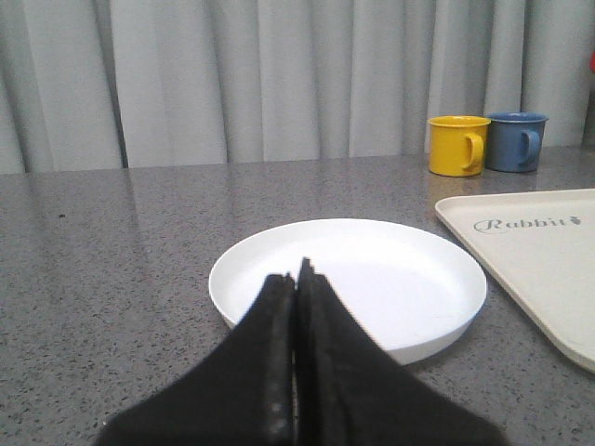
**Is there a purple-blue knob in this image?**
no

**The surface at (23, 384) vs the surface at (91, 296), which is nearer the lens?**
the surface at (23, 384)

**how far between the plate at pixel (390, 280) and the surface at (221, 52)**
476mm

